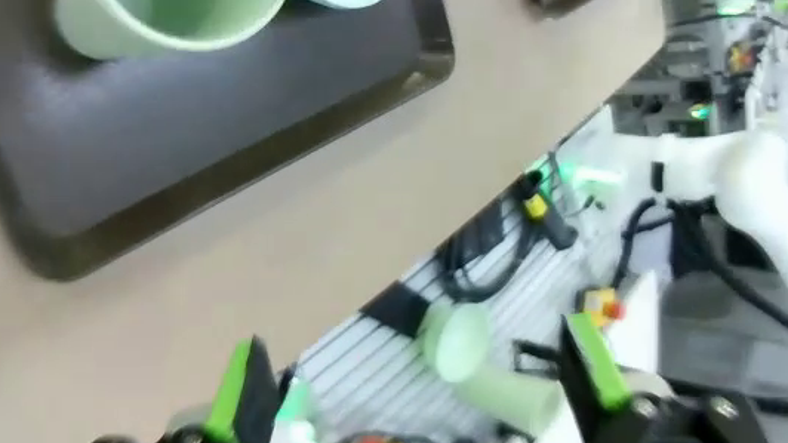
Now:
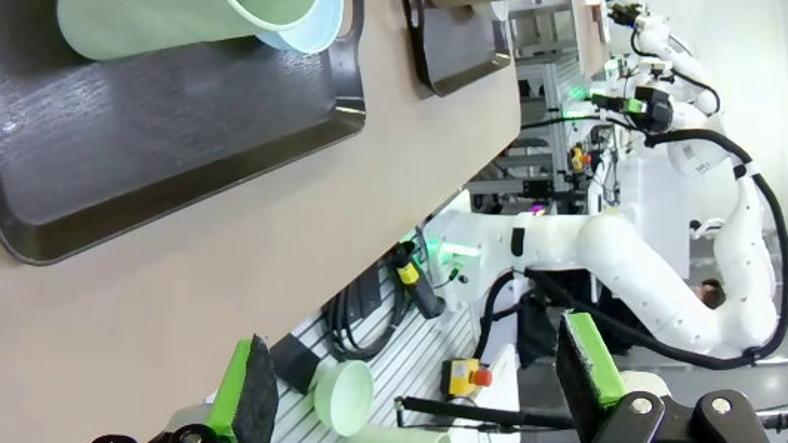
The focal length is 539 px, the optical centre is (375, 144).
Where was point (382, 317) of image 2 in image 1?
[505, 253]
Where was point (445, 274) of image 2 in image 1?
[580, 201]
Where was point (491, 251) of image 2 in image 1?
[630, 177]
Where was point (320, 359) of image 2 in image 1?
[431, 302]
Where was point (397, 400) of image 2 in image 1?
[515, 343]
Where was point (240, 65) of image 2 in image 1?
[287, 29]
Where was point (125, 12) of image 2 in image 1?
[85, 31]
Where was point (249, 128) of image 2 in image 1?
[306, 93]
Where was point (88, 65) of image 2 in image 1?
[100, 67]
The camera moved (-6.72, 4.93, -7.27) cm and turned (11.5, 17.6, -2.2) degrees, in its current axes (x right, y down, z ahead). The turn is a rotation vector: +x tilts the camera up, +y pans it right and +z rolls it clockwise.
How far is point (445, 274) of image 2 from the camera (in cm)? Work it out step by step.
Same point in image 1: (580, 201)
Lens distortion: too large to triangulate
Estimated depth ≈ 105.2 cm
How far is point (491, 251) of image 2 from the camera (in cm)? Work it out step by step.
Same point in image 1: (630, 177)
Lens distortion: too large to triangulate
Estimated depth ≈ 103.0 cm
